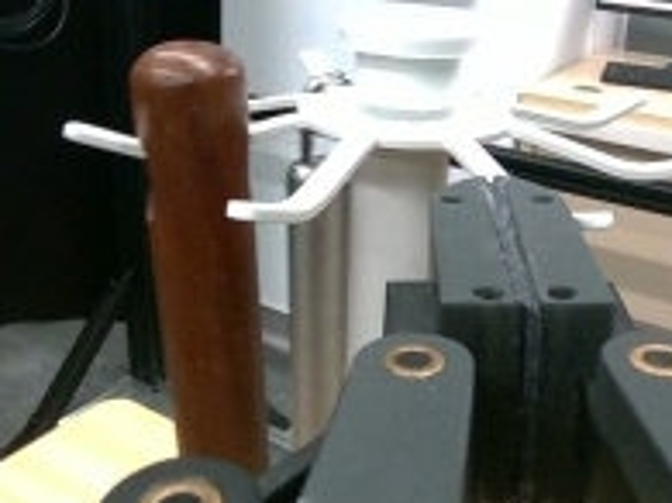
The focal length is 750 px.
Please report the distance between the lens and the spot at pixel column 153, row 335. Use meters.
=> 1.771 m
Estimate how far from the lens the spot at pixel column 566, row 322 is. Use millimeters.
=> 80 mm
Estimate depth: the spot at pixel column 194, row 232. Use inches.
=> 6.3 in
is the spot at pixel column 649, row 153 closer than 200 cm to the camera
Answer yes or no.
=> yes
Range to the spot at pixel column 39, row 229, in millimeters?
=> 1696 mm
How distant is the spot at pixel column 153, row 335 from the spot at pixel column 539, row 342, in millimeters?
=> 1751 mm
